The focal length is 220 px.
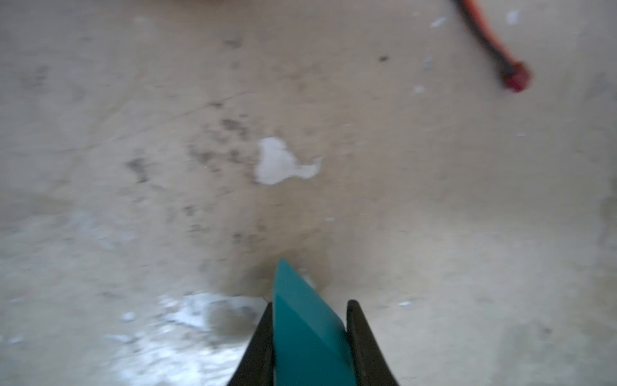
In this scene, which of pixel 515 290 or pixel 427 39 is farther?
pixel 515 290

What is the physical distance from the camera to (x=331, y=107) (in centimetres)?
10.8

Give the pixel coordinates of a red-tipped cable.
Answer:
(514, 78)

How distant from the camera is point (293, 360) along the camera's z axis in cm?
7.1

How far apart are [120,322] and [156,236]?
0.121ft

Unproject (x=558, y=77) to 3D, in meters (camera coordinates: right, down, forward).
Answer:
(0.164, -0.071, 0.142)

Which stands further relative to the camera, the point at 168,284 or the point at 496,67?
the point at 496,67

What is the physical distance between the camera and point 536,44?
13.6 centimetres

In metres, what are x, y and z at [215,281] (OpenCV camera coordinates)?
(-0.043, 0.039, 0.100)

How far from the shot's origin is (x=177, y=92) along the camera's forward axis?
93mm

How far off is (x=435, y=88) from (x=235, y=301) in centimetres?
14.8

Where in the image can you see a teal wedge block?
(300,327)

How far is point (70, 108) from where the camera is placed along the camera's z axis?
8.5 cm

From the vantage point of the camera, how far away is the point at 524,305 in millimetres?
145

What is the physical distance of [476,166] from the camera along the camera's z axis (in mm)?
130

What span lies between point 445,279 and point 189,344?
14.0cm

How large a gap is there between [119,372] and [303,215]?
101 millimetres

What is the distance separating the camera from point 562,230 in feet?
0.492

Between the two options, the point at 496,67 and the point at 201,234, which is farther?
the point at 496,67
